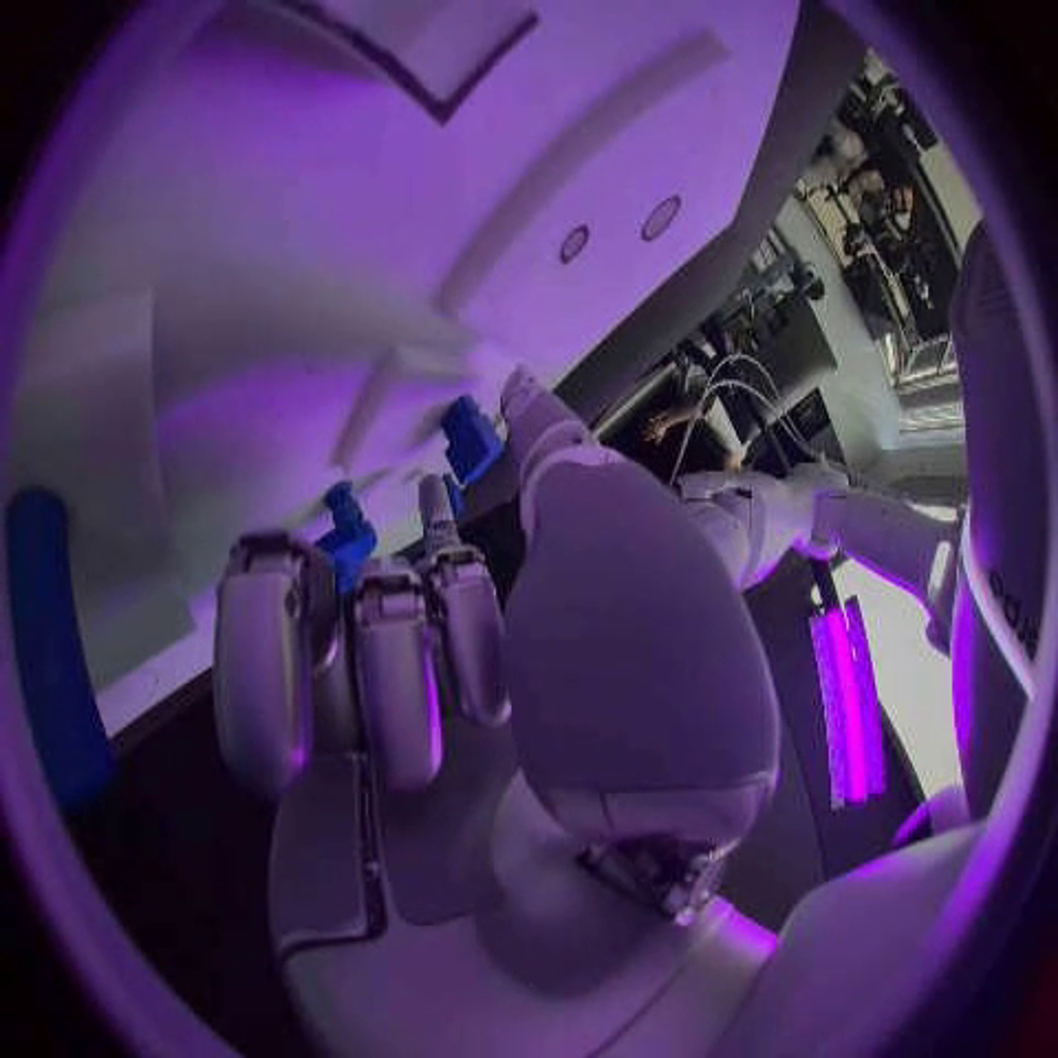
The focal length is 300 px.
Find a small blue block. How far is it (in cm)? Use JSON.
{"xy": [474, 441], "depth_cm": 12.2}
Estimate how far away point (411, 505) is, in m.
0.222
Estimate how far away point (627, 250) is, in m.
0.106
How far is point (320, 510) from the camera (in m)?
0.126
